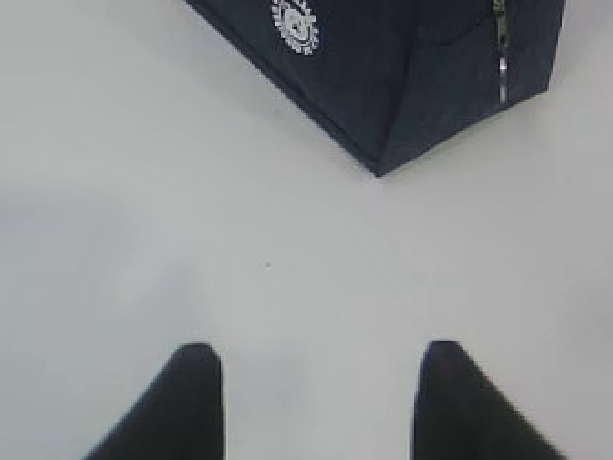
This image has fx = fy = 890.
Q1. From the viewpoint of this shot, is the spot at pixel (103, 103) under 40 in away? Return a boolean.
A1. true

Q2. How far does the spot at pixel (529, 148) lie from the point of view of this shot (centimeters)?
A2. I'd estimate 45.3 cm.

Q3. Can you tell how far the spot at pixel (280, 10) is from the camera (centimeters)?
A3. The depth is 42.5 cm.

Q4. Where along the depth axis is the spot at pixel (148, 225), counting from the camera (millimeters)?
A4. Looks like 426 mm.

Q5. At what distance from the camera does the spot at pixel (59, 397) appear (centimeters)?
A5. About 37.6 cm from the camera.

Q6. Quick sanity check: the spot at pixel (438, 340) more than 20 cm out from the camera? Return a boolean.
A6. true

